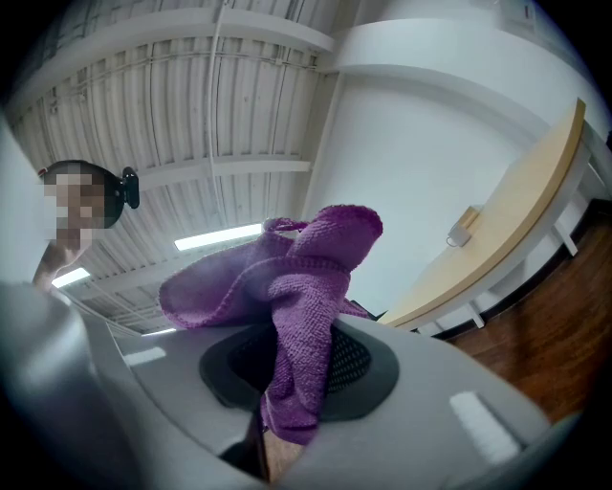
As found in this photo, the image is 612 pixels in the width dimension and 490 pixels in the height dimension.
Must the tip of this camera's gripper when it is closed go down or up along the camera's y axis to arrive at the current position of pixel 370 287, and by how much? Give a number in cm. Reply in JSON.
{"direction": "down", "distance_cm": 52.6}

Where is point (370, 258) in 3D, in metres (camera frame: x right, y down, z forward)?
(0.747, 0.207, 1.577)

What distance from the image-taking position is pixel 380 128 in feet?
3.456

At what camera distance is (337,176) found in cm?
168.3

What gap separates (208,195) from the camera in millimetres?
1722

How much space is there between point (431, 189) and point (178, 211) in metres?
2.835

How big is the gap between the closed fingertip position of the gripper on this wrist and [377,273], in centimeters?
167.5

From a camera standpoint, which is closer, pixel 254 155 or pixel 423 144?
pixel 423 144

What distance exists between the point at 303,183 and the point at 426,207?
164.7cm

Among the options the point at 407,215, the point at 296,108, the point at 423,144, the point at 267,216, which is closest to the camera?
the point at 423,144

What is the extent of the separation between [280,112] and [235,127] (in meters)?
0.570

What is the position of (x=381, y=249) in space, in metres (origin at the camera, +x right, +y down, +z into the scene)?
(0.797, 0.089, 1.428)

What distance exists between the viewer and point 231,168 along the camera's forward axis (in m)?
1.432

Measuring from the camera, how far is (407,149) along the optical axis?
3.053 ft

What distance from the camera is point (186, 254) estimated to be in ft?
7.055

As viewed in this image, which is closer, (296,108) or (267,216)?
(296,108)

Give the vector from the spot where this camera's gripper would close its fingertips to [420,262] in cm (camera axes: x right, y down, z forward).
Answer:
(102.6, 14.1, 97.8)

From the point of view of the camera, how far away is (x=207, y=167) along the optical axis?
1288 mm

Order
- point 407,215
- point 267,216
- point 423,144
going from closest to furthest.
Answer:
point 423,144
point 407,215
point 267,216

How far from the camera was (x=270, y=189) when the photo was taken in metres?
2.160

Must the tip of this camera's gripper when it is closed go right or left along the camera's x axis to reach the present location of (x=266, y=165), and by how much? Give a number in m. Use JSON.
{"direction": "left", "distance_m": 0.468}

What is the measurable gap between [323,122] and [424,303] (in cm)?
194.4

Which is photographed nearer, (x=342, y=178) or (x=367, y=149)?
(x=367, y=149)

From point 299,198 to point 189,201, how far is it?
1.626 m

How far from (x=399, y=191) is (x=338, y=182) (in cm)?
78.0

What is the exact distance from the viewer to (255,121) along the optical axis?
1359 mm

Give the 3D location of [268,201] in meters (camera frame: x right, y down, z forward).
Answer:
(-0.619, -0.654, 2.315)
